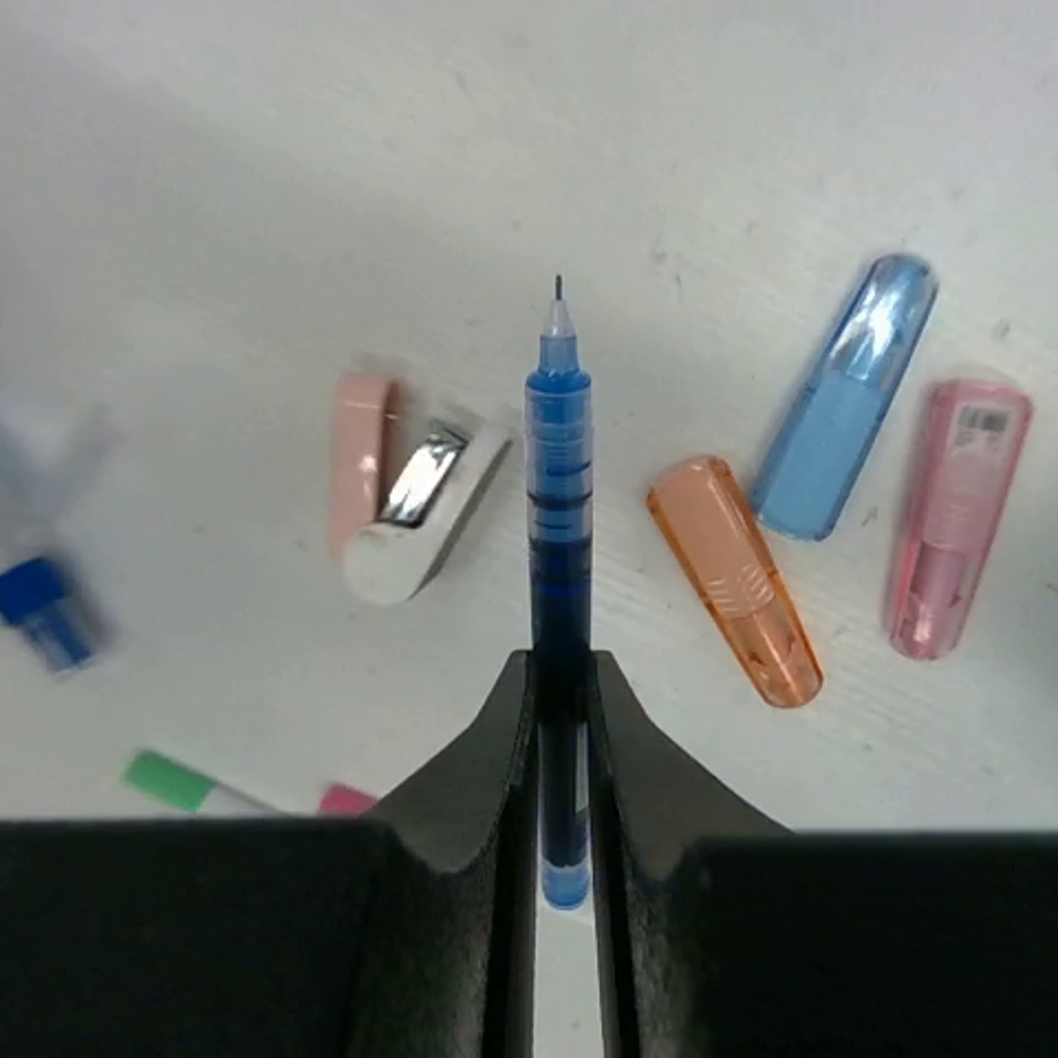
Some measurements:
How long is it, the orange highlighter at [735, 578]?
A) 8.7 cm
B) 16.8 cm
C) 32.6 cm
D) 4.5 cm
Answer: A)
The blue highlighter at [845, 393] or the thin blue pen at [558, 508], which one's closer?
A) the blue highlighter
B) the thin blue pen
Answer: B)
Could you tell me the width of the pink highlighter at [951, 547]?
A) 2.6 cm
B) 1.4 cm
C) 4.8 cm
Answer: A)
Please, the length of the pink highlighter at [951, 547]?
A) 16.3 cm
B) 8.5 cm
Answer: B)
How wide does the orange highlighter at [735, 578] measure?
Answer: 2.5 cm
